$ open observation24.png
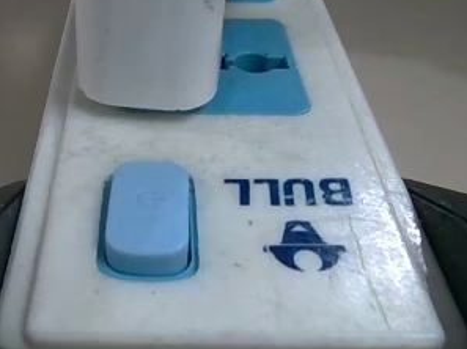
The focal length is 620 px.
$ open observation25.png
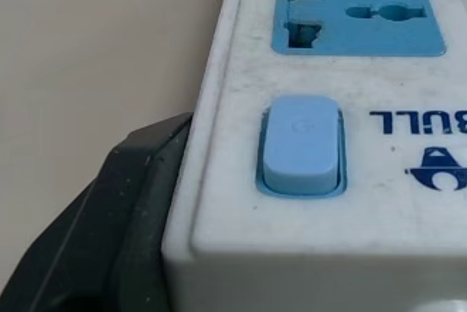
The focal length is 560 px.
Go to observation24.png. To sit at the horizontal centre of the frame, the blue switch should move right.
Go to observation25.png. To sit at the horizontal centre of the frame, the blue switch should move left.
